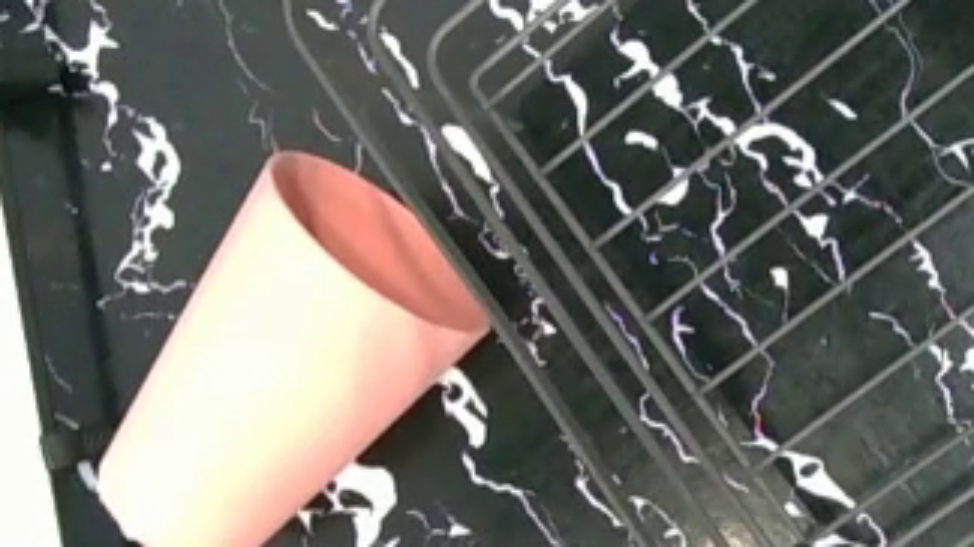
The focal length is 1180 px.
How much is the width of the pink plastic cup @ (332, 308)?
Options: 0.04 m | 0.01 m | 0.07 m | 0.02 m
0.07 m
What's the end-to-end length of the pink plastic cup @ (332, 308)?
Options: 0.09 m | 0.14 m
0.14 m
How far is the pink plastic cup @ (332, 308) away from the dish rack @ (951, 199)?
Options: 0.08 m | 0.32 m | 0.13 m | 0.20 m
0.20 m
